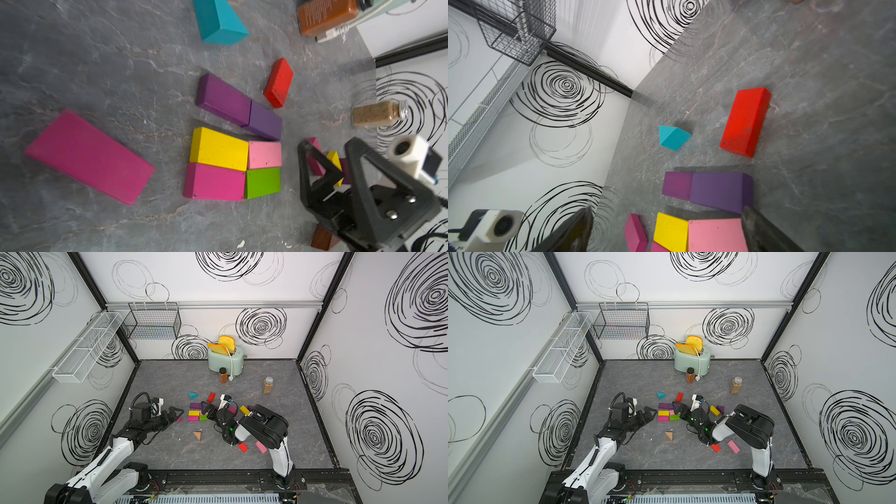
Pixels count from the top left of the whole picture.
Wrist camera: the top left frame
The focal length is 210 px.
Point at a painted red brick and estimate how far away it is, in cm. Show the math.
Location: (279, 82)
Edges: (272, 105), (286, 61)
Apparent span = sqrt((286 - 272)**2 + (105 - 61)**2) = 46 px
Actual span ~ 6.5 cm
Depth = focal length * actual span / apparent span = 210 * 6.5 / 46 = 29.7 cm
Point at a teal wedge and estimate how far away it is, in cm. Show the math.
Location: (216, 13)
Edges: (198, 26), (229, 5)
Apparent span = sqrt((229 - 198)**2 + (26 - 5)**2) = 37 px
Actual span ~ 3.5 cm
Depth = focal length * actual span / apparent span = 210 * 3.5 / 37 = 19.9 cm
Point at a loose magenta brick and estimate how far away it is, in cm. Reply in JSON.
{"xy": [88, 155], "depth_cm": 12.4}
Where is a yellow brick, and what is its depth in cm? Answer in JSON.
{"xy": [218, 148], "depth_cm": 19.7}
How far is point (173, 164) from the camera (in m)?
0.179
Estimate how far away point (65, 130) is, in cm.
11.7
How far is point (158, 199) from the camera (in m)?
0.168
